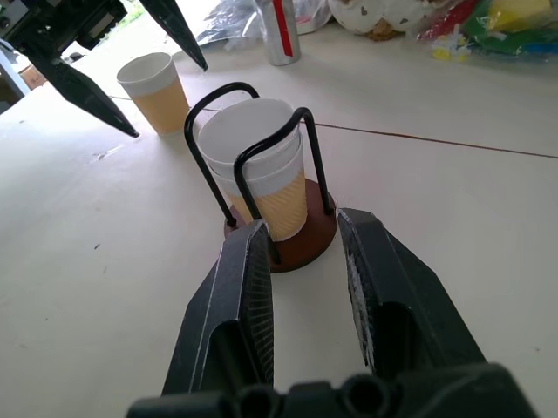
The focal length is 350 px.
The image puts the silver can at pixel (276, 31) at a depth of 47.2 cm.
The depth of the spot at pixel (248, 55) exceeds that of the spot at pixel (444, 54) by 11.4 cm.
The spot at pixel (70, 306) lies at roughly 28.6 cm from the camera.
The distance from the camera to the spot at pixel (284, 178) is 23.2 cm.
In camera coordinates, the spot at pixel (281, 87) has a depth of 46.3 cm.
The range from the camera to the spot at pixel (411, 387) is 5.2 cm.
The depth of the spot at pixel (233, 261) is 7.7 cm.
